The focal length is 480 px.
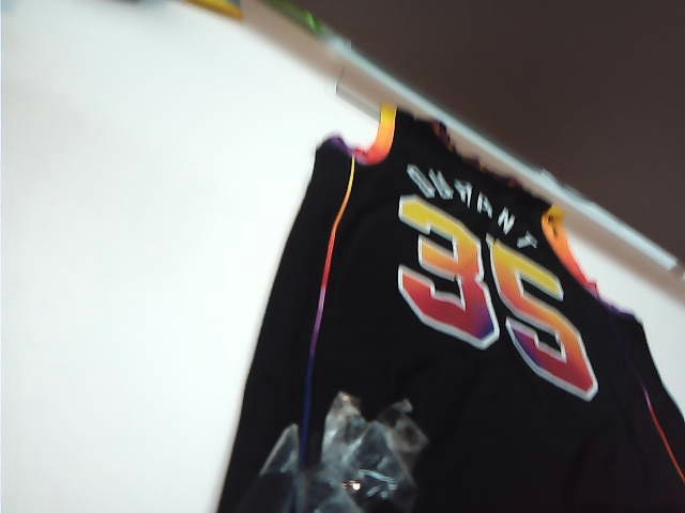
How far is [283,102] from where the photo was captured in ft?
1.62

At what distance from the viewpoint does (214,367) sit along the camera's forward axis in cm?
25.1

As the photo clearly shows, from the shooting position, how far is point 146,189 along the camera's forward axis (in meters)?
0.31

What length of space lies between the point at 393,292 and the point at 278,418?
151mm

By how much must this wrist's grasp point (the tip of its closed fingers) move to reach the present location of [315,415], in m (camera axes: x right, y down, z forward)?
(-0.010, 0.048, 0.169)

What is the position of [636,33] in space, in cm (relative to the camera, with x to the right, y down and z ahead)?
(37.5, -29.6, 64.2)

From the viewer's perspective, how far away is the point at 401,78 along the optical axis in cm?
73.5

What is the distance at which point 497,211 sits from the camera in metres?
0.61

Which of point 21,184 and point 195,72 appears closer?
point 21,184

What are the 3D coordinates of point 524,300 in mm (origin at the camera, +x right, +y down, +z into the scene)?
(172, 43, 482)

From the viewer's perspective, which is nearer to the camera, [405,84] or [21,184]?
[21,184]

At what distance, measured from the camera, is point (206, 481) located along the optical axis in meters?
0.21

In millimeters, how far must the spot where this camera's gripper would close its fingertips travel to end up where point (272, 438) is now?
159

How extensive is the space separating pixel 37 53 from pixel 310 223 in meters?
0.23

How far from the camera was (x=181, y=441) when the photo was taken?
21.9 centimetres

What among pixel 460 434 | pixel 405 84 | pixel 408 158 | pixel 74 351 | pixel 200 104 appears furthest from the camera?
pixel 405 84

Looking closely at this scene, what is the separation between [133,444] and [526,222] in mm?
551

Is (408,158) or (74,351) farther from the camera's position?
(408,158)

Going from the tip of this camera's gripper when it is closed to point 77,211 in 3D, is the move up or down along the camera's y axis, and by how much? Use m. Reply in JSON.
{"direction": "up", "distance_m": 0.064}

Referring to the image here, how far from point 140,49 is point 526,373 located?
0.42m

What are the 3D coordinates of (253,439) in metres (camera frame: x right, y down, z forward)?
(-0.048, 0.089, 0.237)

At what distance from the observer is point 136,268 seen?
0.27m

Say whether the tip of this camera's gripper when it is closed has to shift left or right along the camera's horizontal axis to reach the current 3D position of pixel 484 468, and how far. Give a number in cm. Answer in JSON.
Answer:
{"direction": "right", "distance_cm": 9.2}

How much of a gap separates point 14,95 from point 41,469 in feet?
0.77

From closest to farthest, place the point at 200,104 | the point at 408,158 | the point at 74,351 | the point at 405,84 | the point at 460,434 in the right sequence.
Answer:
the point at 74,351 → the point at 460,434 → the point at 200,104 → the point at 408,158 → the point at 405,84

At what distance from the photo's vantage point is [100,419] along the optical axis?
207mm

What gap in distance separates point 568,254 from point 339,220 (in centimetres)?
39.0
